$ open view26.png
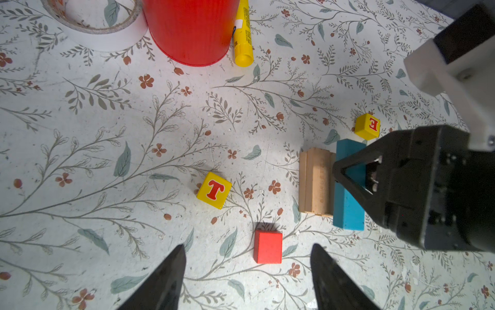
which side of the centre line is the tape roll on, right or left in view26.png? left
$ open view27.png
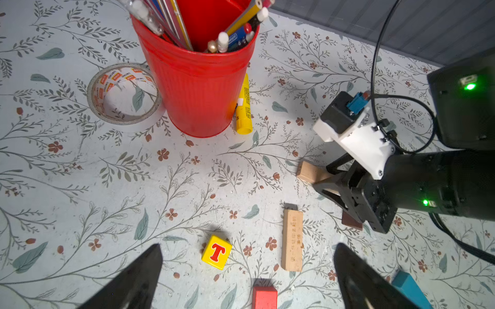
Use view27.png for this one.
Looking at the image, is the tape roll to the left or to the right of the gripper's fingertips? left
